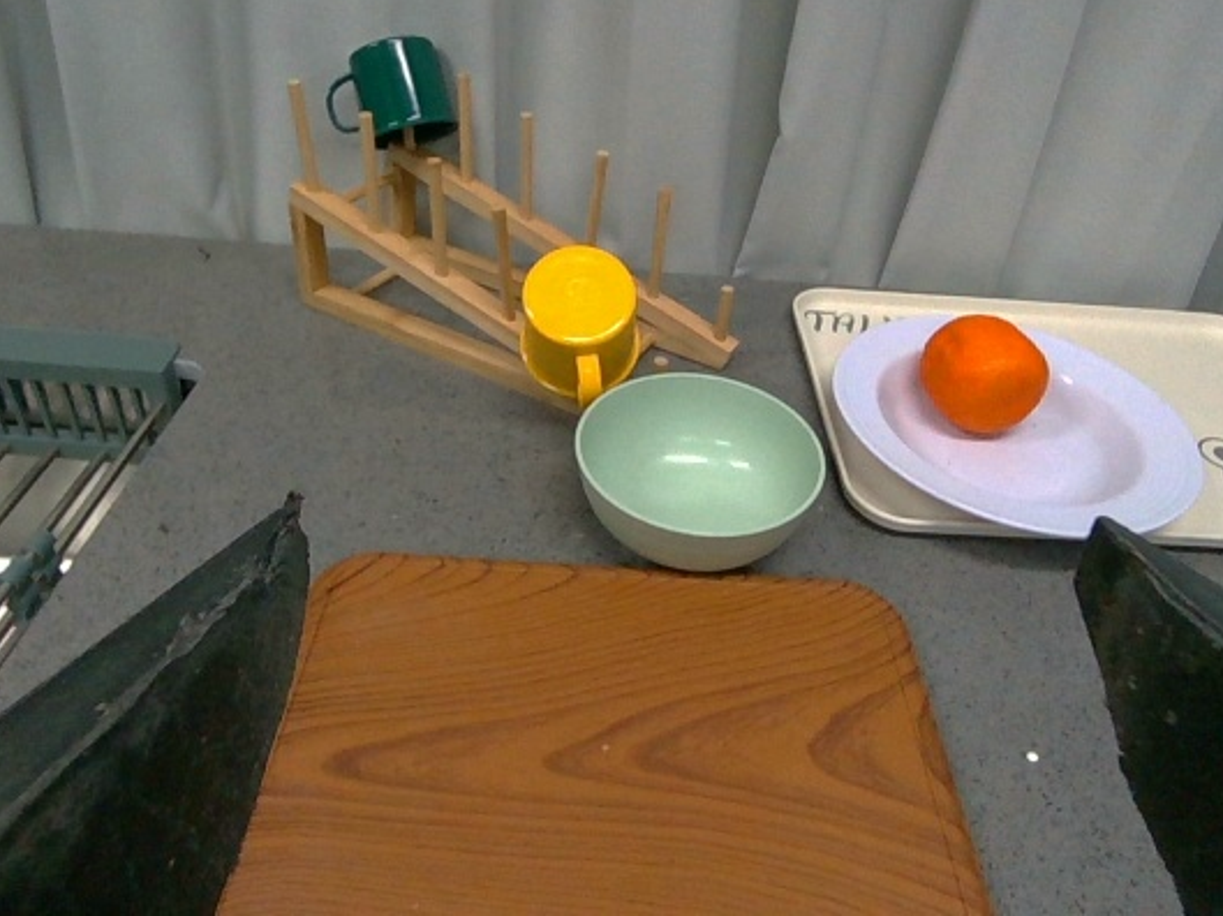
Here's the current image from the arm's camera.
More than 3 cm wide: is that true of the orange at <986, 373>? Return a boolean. True
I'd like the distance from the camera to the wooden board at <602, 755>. ~39.9 cm
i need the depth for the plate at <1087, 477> ~59.3 cm
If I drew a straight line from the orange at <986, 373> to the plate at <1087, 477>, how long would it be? ~10.0 cm
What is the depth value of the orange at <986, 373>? ~57.9 cm
